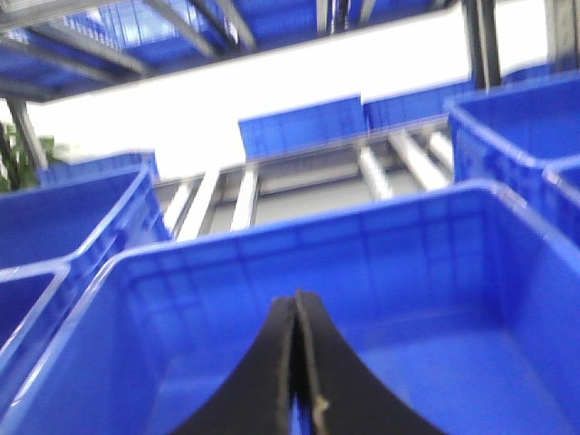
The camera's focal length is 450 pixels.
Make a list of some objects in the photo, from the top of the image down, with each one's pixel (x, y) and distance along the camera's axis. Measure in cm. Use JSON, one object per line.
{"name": "blue plastic bin", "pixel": [389, 111], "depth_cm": 183.2}
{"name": "blue plastic bin", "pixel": [281, 133], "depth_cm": 152.7}
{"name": "blue plastic bin", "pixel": [510, 135], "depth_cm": 77.7}
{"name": "blue plastic bin", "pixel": [562, 179], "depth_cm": 43.9}
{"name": "blue plastic bin", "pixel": [82, 225], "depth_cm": 84.8}
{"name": "blue plastic bin", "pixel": [461, 300], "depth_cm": 52.9}
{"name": "blue plastic bin", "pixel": [33, 305], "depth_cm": 52.9}

